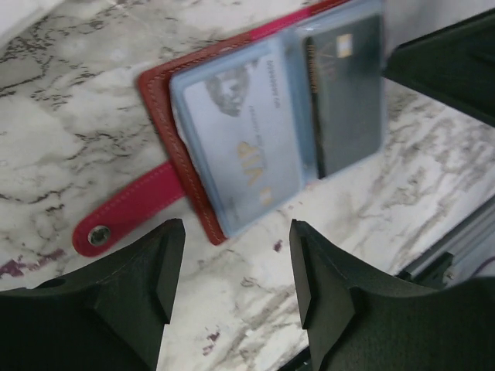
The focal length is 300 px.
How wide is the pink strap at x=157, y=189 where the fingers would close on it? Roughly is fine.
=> 0.02 metres
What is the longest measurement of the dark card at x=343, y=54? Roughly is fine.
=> 0.08 metres
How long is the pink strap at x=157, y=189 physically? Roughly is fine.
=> 0.06 metres
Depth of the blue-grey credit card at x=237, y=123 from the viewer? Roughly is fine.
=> 0.15 metres
